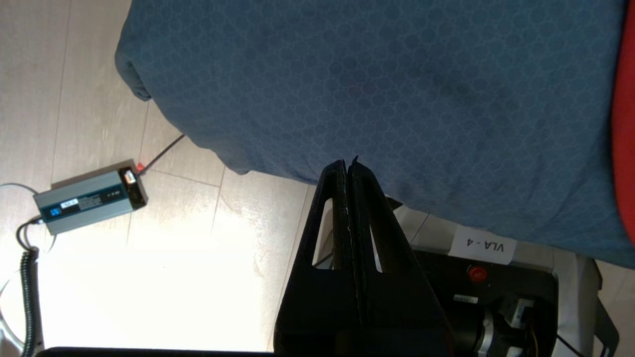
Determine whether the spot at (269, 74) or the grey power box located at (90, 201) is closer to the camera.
the spot at (269, 74)
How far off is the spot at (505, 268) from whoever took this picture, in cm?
52.5 cm
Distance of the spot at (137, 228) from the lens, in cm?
75.0 cm
